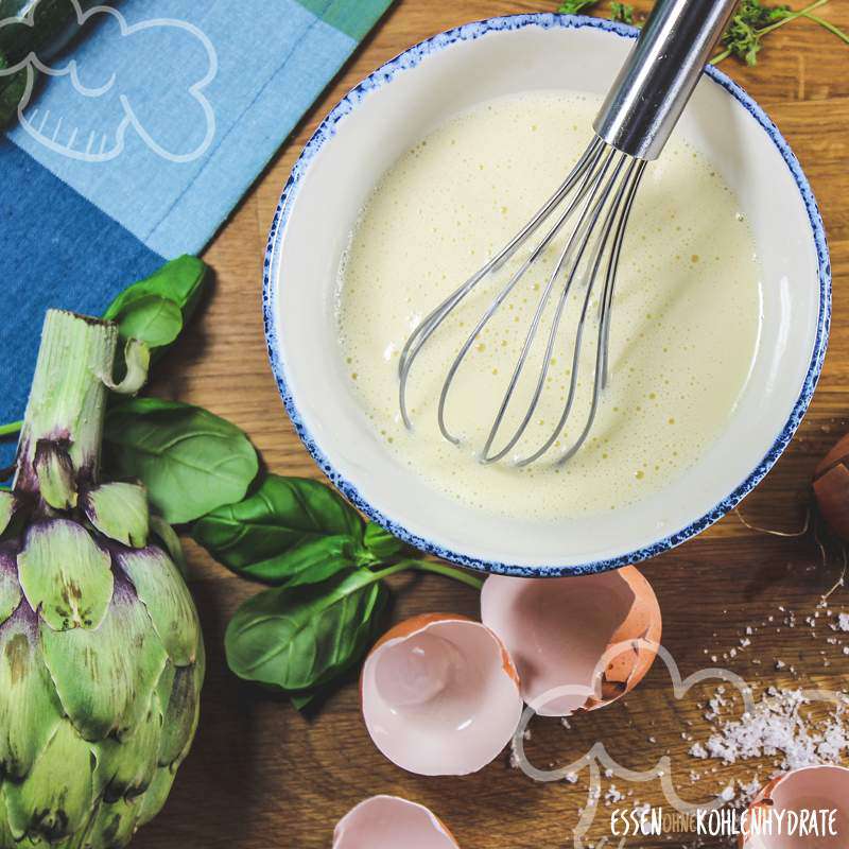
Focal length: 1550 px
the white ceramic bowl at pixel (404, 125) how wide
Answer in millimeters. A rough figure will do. 150 millimeters
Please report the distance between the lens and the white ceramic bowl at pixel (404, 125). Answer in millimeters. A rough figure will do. 424 millimeters
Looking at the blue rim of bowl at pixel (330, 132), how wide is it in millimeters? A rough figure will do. 148 millimeters
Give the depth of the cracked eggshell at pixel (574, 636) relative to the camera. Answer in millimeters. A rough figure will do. 455 millimeters
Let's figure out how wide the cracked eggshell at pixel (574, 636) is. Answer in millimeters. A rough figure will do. 40 millimeters
